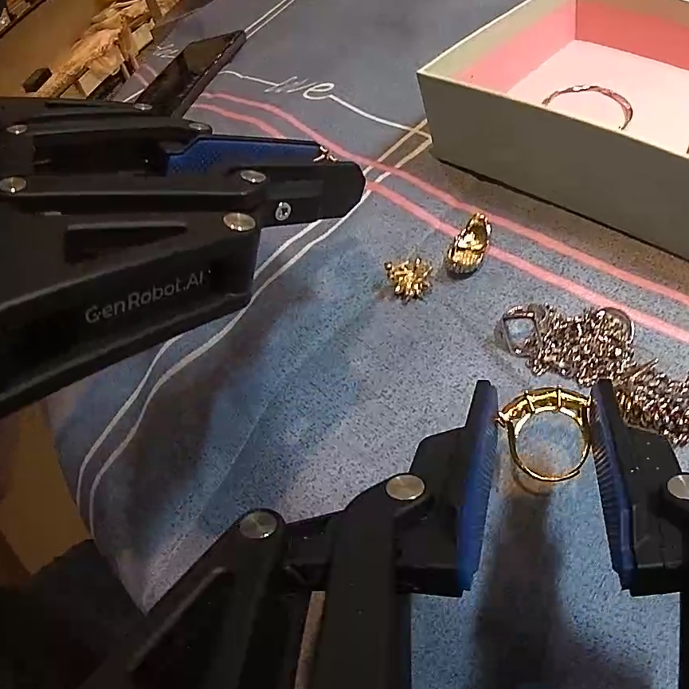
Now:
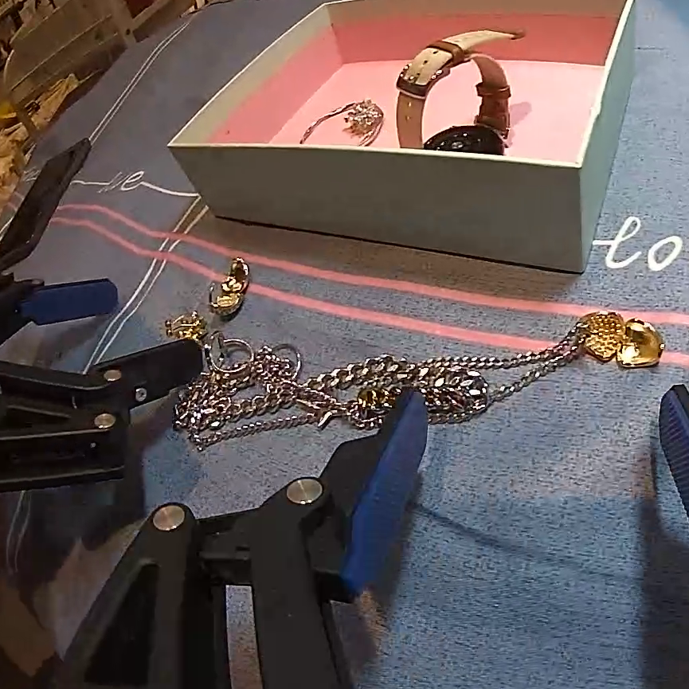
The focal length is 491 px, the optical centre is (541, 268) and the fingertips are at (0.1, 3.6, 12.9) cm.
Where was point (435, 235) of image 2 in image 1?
out of view
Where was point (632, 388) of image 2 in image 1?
out of view
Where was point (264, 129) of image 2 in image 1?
[502, 82]
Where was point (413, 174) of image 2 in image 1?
out of view
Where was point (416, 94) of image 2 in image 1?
out of view
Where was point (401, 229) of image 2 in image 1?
[669, 235]
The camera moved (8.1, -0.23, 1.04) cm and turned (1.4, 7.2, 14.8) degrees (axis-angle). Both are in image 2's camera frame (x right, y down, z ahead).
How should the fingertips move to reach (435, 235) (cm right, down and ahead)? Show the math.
Same point in image 1: out of view, so can't triangulate
Depth by eye ≈ 17.9 cm
Right of the camera = (x - centre x) × depth / focal length = (435 - 541) × 17.9 / 491 = -3.9 cm
Down from the camera = (y - centre y) × depth / focal length = (235 - 268) × 17.9 / 491 = -1.2 cm
From the fingertips = (right, down, depth) - fingertips = (-3.9, -1.2, 17.9) - (0.1, 3.6, 12.9) = (-4.0, -4.8, 5.0) cm
Is that point where the fingertips would close? no
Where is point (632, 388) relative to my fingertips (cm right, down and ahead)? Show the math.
Same point in image 1: out of view, so can't triangulate
Depth by eye ≈ 14.6 cm
Right of the camera ≈ 2.8 cm
Down from the camera ≈ 3.7 cm
From the fingertips = (right, down, depth) - fingertips = (2.8, 3.7, 14.6) - (0.1, 3.6, 12.9) = (2.7, 0.1, 1.7) cm
Is that point where the fingertips would close? no
